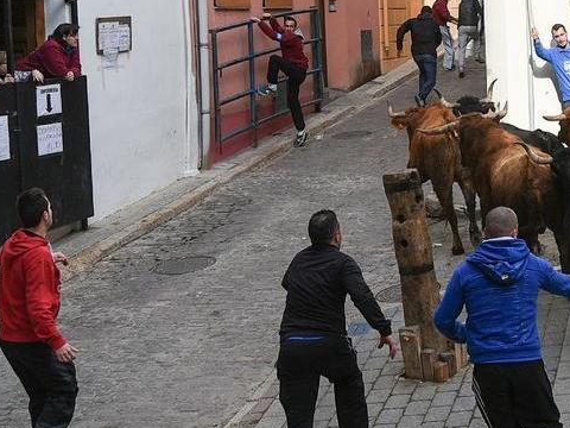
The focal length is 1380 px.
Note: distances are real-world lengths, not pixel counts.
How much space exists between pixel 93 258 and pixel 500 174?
4.55 m

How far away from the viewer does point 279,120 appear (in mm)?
20074

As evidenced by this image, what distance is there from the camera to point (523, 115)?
635 inches

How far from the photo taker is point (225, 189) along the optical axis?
16409mm

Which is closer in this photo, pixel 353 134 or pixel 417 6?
pixel 353 134

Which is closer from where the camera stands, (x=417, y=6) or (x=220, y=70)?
(x=220, y=70)

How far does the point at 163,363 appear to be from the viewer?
10.4 metres

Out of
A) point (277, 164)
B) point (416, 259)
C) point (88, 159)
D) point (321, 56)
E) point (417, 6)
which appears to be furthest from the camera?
point (417, 6)

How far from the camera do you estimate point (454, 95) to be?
21.9 m

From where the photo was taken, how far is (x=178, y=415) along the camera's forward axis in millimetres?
9267

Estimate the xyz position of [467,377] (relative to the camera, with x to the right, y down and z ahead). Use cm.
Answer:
(122, 109, 914)

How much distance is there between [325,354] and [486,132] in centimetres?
482

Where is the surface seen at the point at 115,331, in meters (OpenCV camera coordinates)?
(-1.36, 0.95, 11.27)

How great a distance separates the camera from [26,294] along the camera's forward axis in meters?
7.77

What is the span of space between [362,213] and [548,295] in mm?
3902

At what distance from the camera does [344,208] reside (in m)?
14.8

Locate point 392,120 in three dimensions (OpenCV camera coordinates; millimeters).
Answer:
(1044, -906, 13320)

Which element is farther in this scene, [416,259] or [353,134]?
[353,134]

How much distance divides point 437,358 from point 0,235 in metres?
5.32

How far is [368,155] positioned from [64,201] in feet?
16.9

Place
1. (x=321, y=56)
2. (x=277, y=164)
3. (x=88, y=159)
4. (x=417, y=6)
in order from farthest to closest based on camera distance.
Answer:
(x=417, y=6) > (x=321, y=56) > (x=277, y=164) > (x=88, y=159)

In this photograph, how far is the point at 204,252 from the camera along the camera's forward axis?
44.4ft

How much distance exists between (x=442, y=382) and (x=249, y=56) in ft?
33.9
